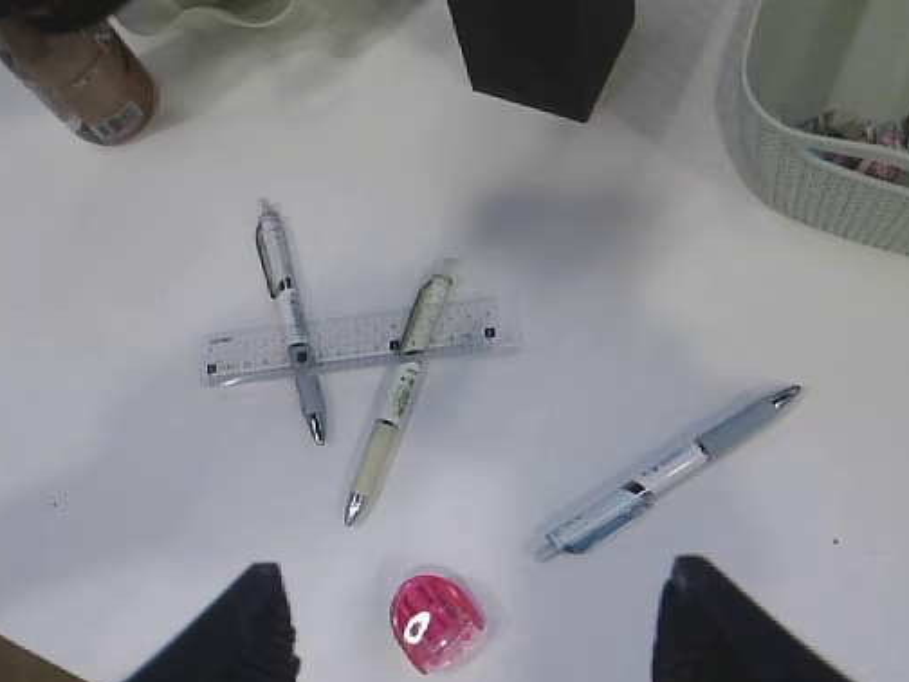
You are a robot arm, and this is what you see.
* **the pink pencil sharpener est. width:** 38 mm.
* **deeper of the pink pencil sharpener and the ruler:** The ruler.
